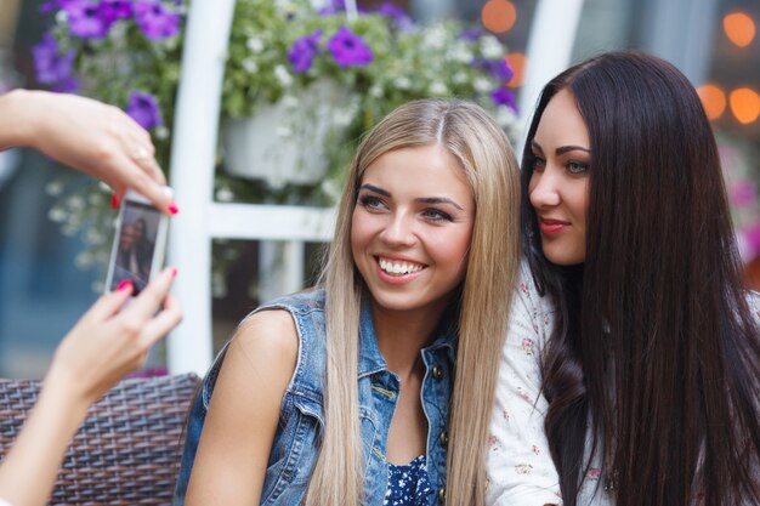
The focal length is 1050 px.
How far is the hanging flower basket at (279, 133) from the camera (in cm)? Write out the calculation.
Opposite edges: (223, 168), (351, 114)
Physical size ≈ 32.5 cm
Size in pixels = √((351 - 223)² + (168 - 114)²) = 139 px
Distance from the camera = focal length · physical size / size in pixels = 1050 · 32.5 / 139 = 245.5 cm
